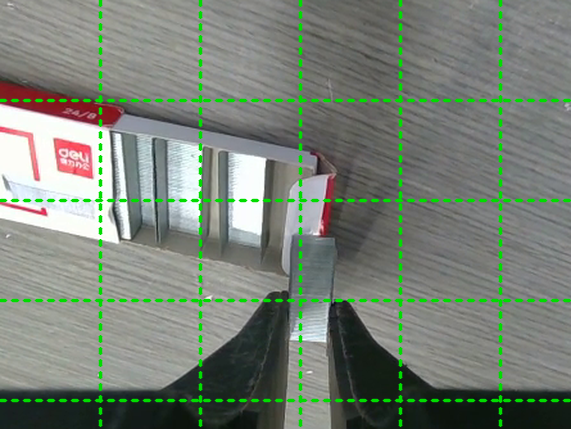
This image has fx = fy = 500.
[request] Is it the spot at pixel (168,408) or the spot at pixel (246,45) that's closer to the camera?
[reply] Going with the spot at pixel (168,408).
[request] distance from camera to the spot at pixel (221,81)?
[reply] About 5.0 inches from the camera.
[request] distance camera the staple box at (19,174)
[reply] Somewhere near 5.5 inches.
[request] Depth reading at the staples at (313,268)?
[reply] The camera is 5.5 inches from the staples at (313,268).
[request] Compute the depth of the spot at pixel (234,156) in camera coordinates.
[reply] The camera is 5.3 inches from the spot at pixel (234,156).
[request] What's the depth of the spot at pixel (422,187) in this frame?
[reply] It's about 5.3 inches away.
